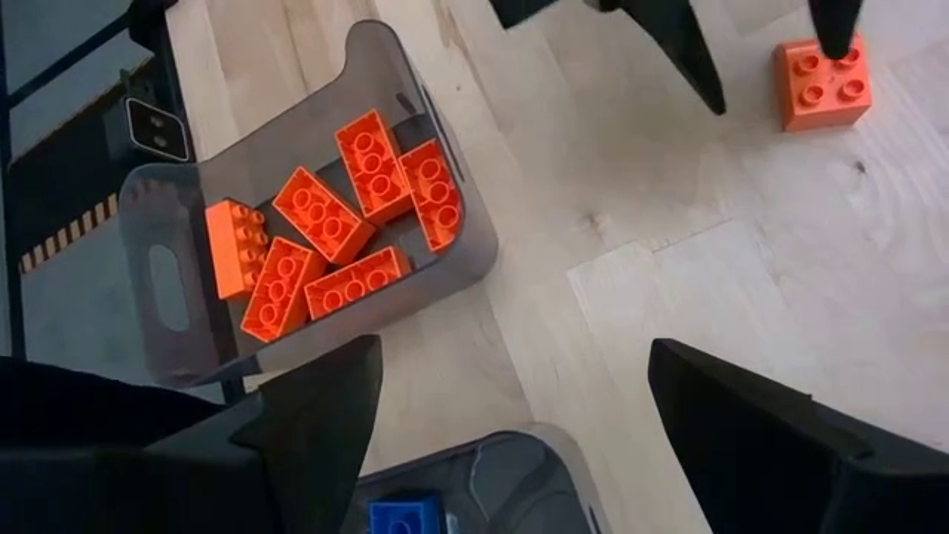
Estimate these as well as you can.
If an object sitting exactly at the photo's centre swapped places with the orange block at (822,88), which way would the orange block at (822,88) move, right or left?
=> Left
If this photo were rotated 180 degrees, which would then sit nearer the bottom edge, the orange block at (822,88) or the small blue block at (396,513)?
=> The orange block
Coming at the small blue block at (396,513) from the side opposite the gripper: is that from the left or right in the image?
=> Left
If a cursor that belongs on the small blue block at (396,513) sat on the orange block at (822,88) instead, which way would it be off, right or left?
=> Right
